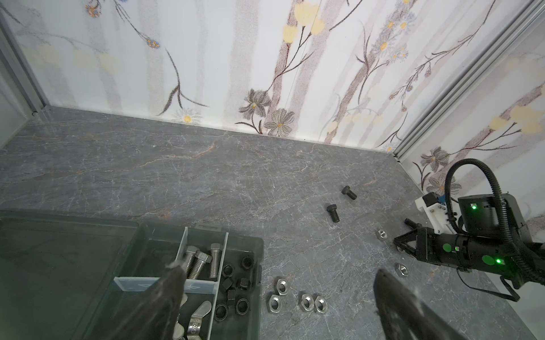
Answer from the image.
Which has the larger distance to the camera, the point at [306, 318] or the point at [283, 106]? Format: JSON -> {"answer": "point at [283, 106]"}
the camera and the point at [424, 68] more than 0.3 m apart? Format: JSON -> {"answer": true}
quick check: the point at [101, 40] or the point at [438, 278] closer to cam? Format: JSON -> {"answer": "point at [101, 40]"}
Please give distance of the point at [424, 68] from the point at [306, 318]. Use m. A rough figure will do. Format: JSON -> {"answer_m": 0.77}
